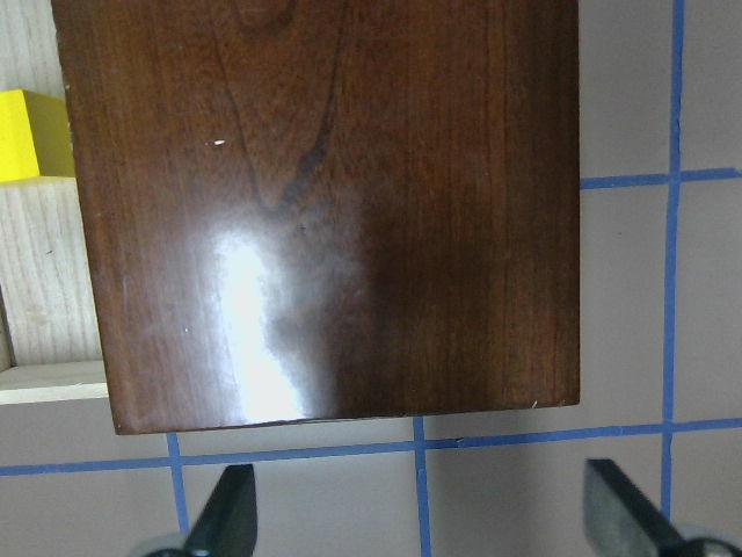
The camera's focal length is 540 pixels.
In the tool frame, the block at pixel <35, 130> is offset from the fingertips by 21.3 cm left, 12.7 cm up and 16.8 cm forward.
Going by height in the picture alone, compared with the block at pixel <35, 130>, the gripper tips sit lower.
